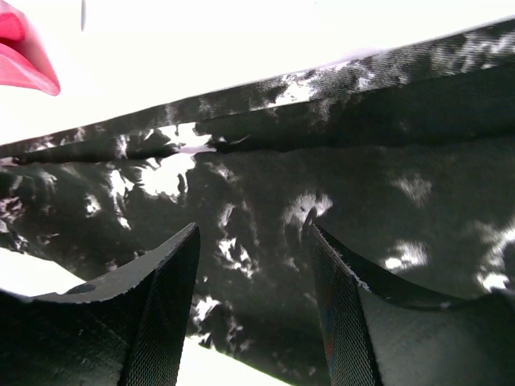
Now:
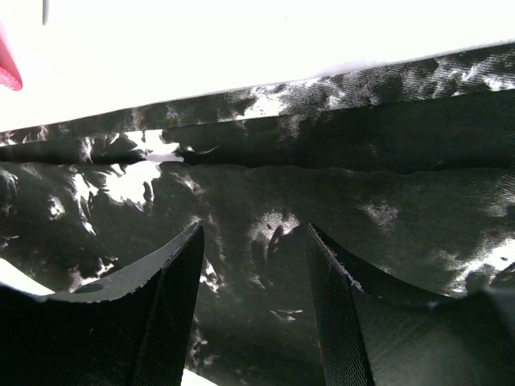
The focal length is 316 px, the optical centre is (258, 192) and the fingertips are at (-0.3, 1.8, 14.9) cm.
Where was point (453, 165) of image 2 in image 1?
[486, 135]
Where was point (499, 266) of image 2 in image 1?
out of view
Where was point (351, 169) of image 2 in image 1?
[384, 145]
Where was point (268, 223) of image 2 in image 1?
[301, 205]
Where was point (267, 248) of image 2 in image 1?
[301, 230]
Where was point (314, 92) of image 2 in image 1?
[343, 75]
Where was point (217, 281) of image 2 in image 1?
[251, 266]
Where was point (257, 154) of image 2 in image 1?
[288, 140]
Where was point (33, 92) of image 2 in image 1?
[71, 96]
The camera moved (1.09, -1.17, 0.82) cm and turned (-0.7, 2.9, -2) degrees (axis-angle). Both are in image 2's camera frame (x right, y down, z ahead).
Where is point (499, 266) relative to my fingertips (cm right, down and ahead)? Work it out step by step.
In image 1: out of view, so can't triangulate
Depth by eye ≈ 14.3 cm
Right of the camera = (x - centre x) × depth / focal length = (499 - 258) × 14.3 / 316 = 10.9 cm
Down from the camera = (y - centre y) × depth / focal length = (266 - 192) × 14.3 / 316 = 3.3 cm
From the fingertips = (right, down, depth) - fingertips = (10.9, 3.3, 14.3) - (-0.3, 1.8, 14.9) = (11.2, 1.5, -0.6) cm
Is that point where the fingertips would close? no
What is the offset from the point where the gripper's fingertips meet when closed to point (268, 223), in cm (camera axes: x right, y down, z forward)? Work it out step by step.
In image 1: (301, 205)
Lens distortion: small
Without the rotation = (301, 205) rotated by (0.7, -2.9, 2) degrees = (284, 202)
Parallax in y = 202 - 223 = -21 px
Pixels from centre = 202 - 192 = 10 px
Depth = (focal length × move down - pixels from centre × move ahead) / parallax = (316 × (-1.17) - 10 × 0.82) / (-21) = (-369.72 - 8.2) / (-21) = -377.92 / (-21) = 18.0 cm
Right of the camera = (x - centre x) × depth / focal length = (268 - 258) × 18.0 / 316 = 0.6 cm
Down from the camera = (y - centre y) × depth / focal length = (223 - 192) × 18.0 / 316 = 1.8 cm
From the fingertips = (right, down, depth) - fingertips = (0.6, 1.8, 18.0) - (-0.3, 1.8, 14.9) = (0.9, 0.0, 3.1) cm
Is that point where the fingertips would close? no
